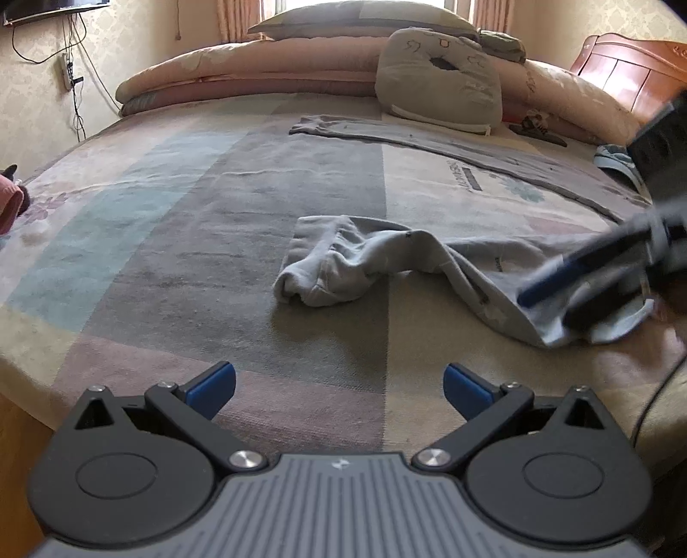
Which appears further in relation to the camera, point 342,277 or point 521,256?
point 521,256

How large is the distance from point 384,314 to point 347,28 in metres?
0.920

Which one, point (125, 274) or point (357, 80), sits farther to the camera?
point (357, 80)

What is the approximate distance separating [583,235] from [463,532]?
39.8cm

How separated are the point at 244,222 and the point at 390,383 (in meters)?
0.203

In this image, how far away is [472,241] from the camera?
263mm

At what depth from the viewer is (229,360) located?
0.188 m

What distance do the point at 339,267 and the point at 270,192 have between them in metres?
0.170

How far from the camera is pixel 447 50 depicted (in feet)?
1.940

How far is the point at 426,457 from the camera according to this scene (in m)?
0.062

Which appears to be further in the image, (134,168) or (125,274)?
(134,168)

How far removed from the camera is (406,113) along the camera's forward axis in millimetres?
585

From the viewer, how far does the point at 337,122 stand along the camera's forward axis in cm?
53.7

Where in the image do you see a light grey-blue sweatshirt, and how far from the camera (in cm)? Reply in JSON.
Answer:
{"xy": [365, 266], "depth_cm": 21.5}

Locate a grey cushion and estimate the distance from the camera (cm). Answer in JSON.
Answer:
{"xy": [437, 81], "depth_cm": 56.7}

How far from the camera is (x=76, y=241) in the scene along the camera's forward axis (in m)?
0.279

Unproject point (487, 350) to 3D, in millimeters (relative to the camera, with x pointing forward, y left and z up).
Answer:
(195, -97, -40)

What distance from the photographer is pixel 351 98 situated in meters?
0.740

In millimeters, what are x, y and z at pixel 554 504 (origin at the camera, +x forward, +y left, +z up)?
(42, -43, -43)

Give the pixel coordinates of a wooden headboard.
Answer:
(622, 59)
